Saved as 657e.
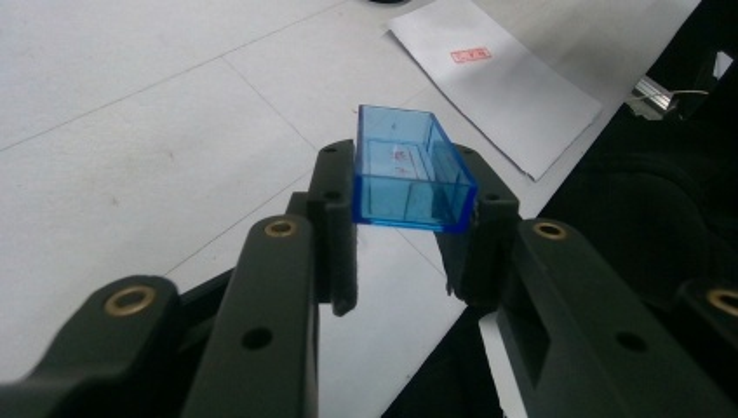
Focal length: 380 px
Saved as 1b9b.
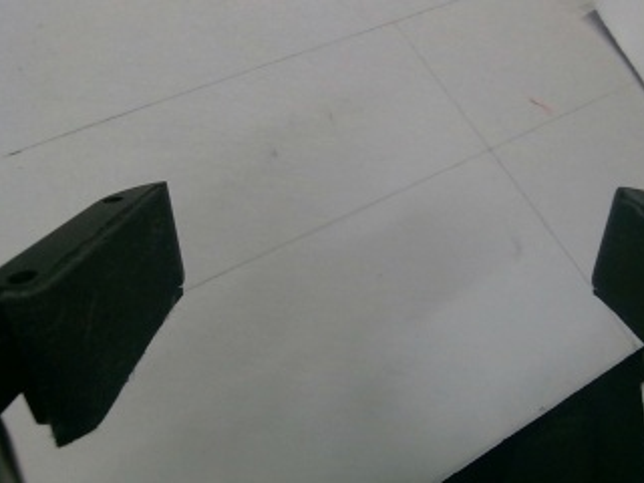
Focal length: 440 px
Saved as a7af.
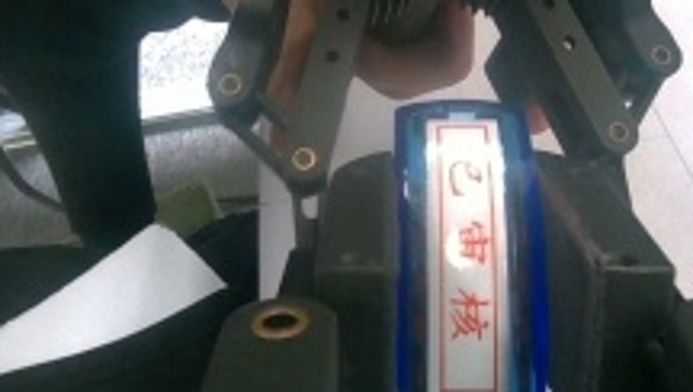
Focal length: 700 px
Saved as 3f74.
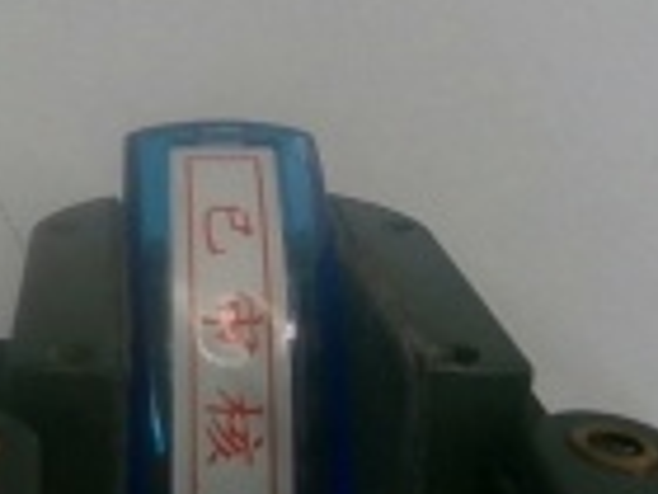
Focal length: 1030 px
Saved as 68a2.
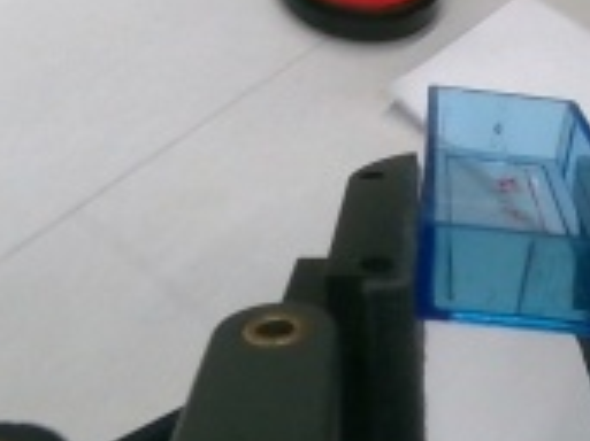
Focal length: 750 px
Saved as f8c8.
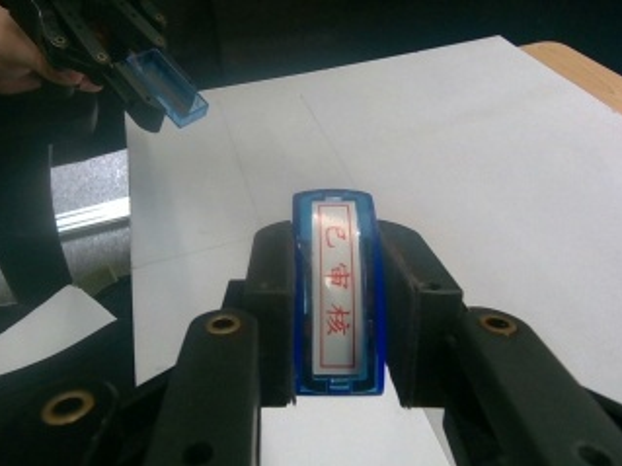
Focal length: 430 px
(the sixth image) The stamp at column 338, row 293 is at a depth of 8.5 cm.
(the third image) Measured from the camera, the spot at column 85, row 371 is 31.1 cm away.
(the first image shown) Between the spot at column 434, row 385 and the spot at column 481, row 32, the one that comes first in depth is the spot at column 434, row 385.
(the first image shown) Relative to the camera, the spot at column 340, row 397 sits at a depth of 15.9 cm.
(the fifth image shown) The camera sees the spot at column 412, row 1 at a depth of 30.2 cm.
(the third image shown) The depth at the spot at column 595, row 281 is 7.2 cm.
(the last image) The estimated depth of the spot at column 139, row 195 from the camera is 38.3 cm.
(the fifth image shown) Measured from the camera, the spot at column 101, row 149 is 26.9 cm away.
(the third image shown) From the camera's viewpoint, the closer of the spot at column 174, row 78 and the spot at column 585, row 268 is the spot at column 585, row 268.
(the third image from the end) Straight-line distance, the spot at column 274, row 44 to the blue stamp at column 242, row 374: 10.4 cm.
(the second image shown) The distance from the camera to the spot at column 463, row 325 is 17.3 cm.
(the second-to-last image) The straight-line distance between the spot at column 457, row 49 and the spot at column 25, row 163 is 16.1 cm.
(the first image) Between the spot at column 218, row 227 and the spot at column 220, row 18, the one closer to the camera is the spot at column 218, row 227.
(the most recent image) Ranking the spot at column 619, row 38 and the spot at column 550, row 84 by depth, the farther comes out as the spot at column 619, row 38.
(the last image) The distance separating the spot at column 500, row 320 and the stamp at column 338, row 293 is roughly 3.0 cm.
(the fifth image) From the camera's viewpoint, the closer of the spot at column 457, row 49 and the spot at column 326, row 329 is the spot at column 326, row 329.
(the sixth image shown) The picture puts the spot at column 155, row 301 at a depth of 30.6 cm.
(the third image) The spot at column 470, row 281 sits 8.2 cm from the camera.
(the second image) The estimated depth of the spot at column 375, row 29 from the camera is 23.4 cm.
